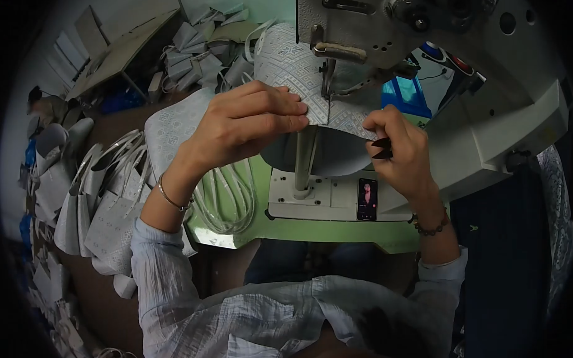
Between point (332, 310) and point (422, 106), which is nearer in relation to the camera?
point (332, 310)

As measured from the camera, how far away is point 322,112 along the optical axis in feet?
0.619

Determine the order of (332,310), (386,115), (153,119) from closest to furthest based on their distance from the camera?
(386,115)
(332,310)
(153,119)

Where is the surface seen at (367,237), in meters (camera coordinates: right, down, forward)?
(0.273, 0.203, 0.593)

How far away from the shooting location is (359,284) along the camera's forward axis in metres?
0.344

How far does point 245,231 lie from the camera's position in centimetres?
61.2

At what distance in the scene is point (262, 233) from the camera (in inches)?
24.09

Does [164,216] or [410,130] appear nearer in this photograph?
[410,130]

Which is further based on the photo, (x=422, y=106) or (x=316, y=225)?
(x=422, y=106)

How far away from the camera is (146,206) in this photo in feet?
0.799

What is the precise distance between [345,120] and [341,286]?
1.078 ft

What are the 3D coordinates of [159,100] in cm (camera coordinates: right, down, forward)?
(-162.4, -98.8, 189.8)

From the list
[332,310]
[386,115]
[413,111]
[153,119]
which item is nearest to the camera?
[386,115]

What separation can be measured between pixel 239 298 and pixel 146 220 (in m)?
0.189

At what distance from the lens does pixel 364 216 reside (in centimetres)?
60.0

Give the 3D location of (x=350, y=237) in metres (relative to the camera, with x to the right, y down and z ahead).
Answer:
(0.213, 0.197, 0.598)

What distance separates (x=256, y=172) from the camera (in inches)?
26.37

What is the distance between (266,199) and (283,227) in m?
0.112

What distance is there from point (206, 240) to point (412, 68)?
0.707m

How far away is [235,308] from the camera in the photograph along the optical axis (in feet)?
0.721

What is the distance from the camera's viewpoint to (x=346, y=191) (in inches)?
25.04

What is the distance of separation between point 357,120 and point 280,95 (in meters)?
0.089

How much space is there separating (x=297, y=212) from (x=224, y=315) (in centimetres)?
43.7
